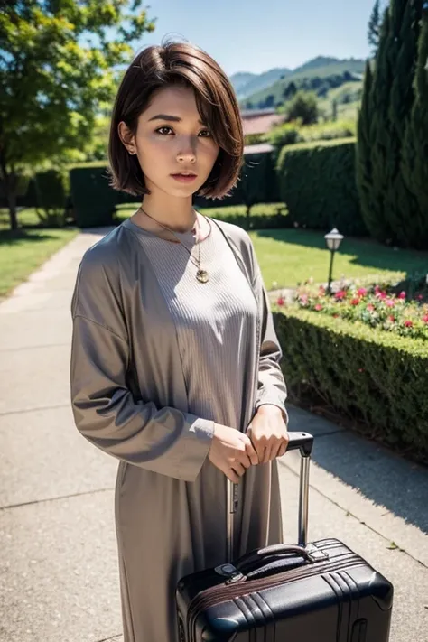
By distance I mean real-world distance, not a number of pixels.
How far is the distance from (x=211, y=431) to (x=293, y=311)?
3.37 m

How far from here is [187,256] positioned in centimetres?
140

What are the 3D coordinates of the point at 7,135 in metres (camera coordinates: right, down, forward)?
(-6.62, -5.94, 18.09)

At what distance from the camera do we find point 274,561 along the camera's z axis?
1.28m

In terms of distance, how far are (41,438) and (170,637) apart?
2809mm

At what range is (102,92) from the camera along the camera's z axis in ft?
59.8

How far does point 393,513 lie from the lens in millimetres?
2998

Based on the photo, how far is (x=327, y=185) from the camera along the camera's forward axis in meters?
14.3

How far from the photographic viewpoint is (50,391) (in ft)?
16.2

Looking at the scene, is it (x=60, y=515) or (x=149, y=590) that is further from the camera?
(x=60, y=515)

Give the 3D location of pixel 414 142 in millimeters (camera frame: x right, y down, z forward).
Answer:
(3728, -3332, 10508)

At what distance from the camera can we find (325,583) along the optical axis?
4.00 ft

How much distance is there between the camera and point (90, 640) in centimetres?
219

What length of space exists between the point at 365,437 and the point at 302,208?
1232cm

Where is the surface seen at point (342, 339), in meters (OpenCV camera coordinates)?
(0.90, 0.13, 3.92)

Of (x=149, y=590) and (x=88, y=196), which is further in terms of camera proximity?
(x=88, y=196)

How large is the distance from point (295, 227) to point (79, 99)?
8205mm

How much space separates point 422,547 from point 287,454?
1190 mm

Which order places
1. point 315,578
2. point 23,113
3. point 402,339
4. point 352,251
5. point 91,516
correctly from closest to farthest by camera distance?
point 315,578
point 91,516
point 402,339
point 352,251
point 23,113

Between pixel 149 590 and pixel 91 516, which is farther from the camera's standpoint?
pixel 91 516

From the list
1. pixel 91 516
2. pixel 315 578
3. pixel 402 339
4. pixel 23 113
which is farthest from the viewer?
pixel 23 113

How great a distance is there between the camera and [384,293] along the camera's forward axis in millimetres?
4992

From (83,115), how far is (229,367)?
61.8ft
